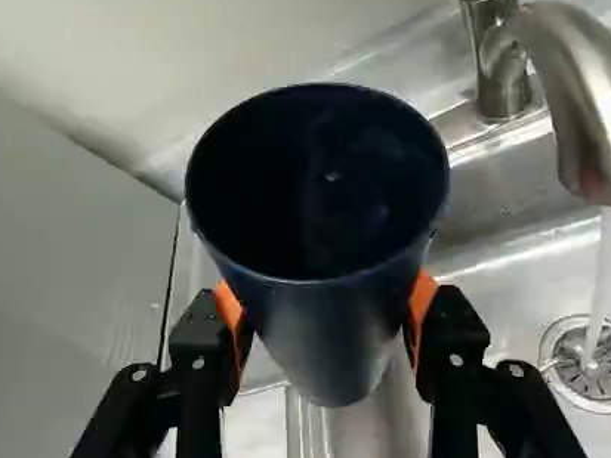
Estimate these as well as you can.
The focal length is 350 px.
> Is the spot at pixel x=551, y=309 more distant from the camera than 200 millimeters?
yes
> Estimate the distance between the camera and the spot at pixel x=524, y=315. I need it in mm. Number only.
485
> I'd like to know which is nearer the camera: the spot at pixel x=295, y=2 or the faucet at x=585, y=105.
faucet at x=585, y=105
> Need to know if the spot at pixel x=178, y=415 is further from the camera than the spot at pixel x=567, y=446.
yes
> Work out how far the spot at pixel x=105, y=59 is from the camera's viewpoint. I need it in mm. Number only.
429
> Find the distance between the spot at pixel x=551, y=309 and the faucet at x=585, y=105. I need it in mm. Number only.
415
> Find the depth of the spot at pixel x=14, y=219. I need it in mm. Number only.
363
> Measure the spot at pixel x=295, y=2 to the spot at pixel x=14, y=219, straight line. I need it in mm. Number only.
369
